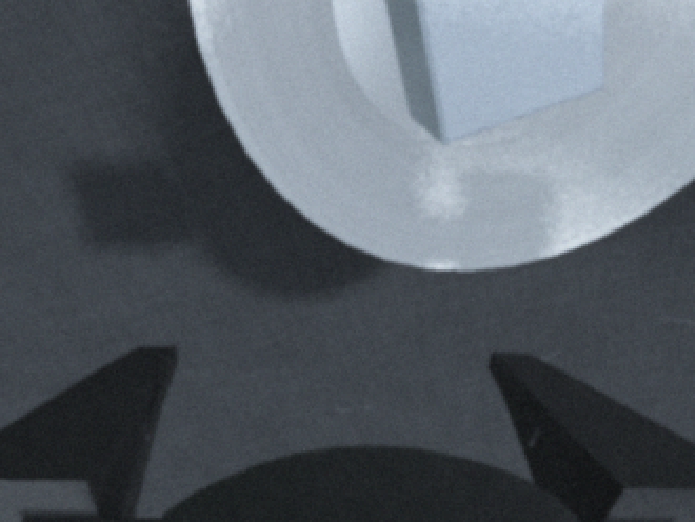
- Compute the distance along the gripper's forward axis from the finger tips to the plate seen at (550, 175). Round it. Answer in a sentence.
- The plate lies ahead of the gripper tips, along the gripper axis, by 4 cm.
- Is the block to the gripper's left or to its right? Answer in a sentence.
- With respect to the fingers, the block is located on the right.
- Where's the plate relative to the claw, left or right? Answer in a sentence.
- Relative to my fingers, the plate is on my right.
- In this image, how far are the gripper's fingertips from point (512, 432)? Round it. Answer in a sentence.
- From the end effector fingertips to point (512, 432) it is 14 cm.
